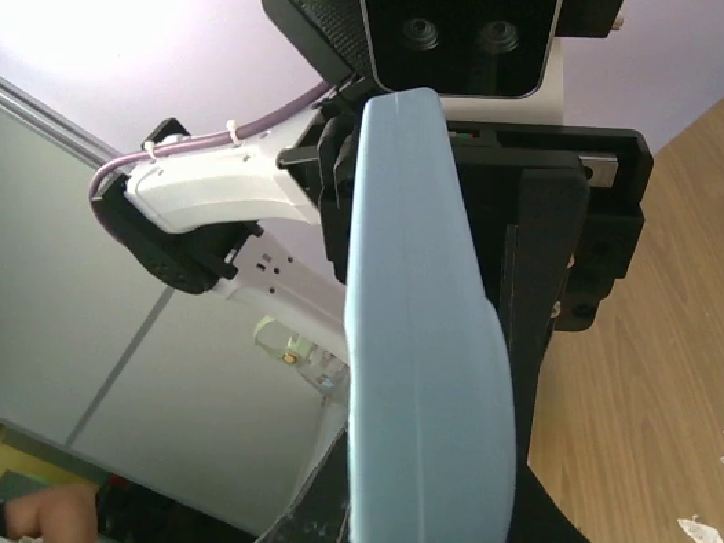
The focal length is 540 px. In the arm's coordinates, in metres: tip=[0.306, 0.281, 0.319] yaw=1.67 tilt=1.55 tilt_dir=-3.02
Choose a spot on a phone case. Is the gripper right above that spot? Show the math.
Phone case: pixel (424, 377)
Spot straight below the gripper: below the image
Offset right in the image ≈ 0.029 m
Offset up in the image ≈ -0.027 m (measured in the arm's xy plane; from this camera angle, the point appears above the landing spot)
Image right, in the arm's axes = (cos(yaw), sin(yaw)) = (cos(1.67), sin(1.67)) = (-0.099, 0.995)
Image up, in the arm's axes = (-sin(yaw), cos(yaw)) = (-0.995, -0.099)
Move = offset right × image right + offset up × image up = 0.029 × (-0.099, 0.995) + (-0.027) × (-0.995, -0.099) = (0.024, 0.032) m
New position = tip + move = (0.306, 0.281) + (0.024, 0.032) = (0.330, 0.313) m
Length of the move = √(0.024² + 0.032²) = 0.040 m
Lined up (within 0.02 m)? 0.040 ≥ 0.02, so no
